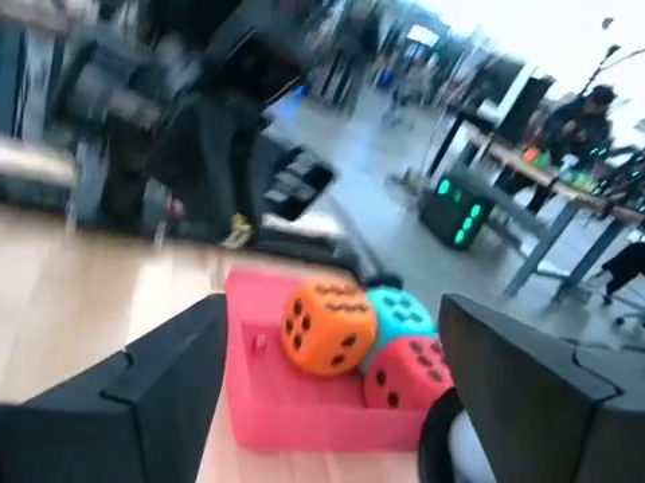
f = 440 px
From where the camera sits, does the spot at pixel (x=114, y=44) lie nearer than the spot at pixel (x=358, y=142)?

Yes

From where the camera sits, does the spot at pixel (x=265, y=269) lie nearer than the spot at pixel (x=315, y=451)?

No

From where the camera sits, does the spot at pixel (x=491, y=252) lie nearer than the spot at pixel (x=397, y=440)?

No

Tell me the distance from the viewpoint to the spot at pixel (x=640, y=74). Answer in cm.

Maybe 347.8 centimetres.

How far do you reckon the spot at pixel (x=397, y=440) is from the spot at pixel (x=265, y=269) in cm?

Just about 29.6 centimetres.

